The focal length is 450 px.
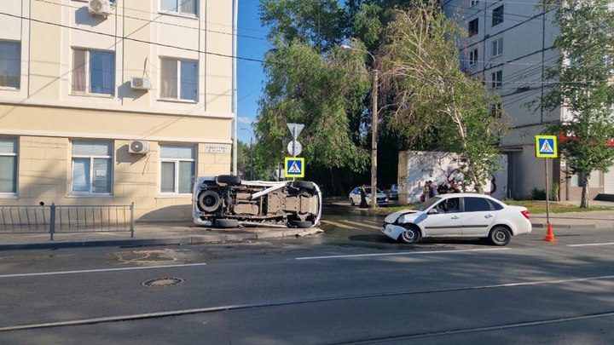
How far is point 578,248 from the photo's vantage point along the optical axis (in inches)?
458

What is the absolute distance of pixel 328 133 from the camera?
25656 mm

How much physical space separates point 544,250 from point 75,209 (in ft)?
49.4

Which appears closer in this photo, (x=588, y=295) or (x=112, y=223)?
(x=588, y=295)

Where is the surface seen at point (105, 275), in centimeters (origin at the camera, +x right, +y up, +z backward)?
(-370, -189, -826)

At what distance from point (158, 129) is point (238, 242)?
666 centimetres

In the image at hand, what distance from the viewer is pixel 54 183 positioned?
1617 cm

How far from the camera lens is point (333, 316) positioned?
228 inches

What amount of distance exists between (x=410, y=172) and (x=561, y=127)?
8.36m

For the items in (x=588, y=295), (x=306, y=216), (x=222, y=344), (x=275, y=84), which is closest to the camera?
(x=222, y=344)

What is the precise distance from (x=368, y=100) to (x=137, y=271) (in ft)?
84.4

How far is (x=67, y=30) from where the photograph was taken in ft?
53.5

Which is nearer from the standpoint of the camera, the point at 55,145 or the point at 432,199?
the point at 432,199

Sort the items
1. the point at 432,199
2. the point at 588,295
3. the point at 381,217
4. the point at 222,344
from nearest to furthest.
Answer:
the point at 222,344
the point at 588,295
the point at 432,199
the point at 381,217

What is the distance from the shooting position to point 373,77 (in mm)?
25266

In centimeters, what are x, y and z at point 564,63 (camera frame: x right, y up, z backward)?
(1474, 626, -2580)

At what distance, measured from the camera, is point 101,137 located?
16.6 m

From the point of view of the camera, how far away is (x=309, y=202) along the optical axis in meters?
15.7

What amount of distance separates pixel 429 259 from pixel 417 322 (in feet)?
15.0

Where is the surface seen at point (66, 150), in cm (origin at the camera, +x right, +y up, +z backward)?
(-870, 80, -1630)

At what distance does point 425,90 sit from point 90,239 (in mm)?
17757

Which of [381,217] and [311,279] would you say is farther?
[381,217]

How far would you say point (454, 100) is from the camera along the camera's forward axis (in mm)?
22609
